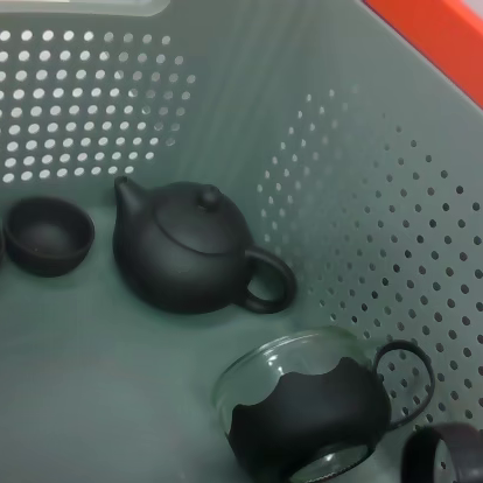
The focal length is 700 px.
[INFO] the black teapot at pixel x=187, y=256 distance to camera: 37cm
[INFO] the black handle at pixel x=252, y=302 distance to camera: 41cm
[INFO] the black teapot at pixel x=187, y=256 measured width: 8cm
